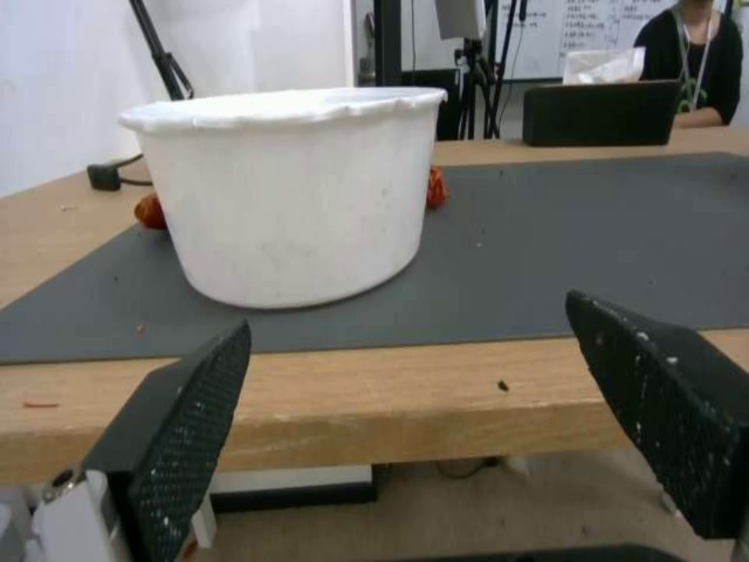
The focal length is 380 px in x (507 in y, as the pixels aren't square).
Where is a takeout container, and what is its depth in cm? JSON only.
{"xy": [292, 192], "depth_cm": 20.4}
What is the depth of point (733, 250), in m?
0.277
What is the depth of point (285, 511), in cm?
104.1
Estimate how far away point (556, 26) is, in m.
2.330
